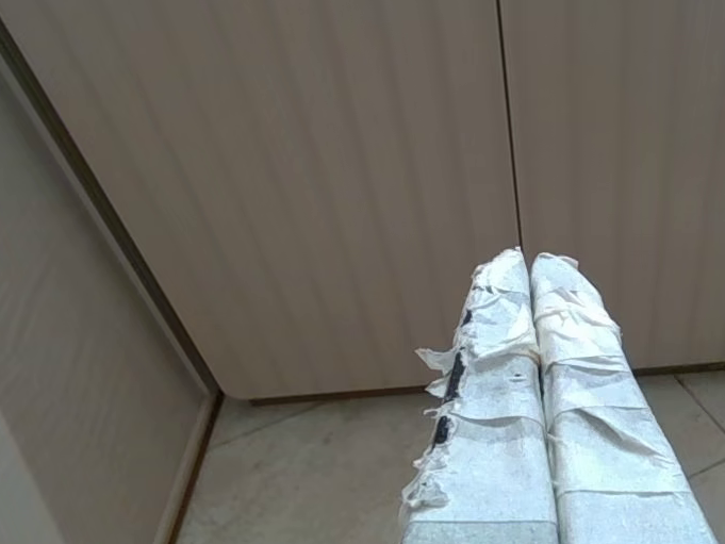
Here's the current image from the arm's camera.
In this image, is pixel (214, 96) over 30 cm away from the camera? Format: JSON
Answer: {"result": true}
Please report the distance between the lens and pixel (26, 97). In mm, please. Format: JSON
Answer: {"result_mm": 684}
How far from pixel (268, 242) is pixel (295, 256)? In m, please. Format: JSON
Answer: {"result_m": 0.032}
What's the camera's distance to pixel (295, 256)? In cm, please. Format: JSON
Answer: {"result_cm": 77.2}
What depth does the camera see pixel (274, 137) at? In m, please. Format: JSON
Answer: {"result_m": 0.672}
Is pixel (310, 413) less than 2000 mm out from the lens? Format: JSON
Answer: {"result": true}
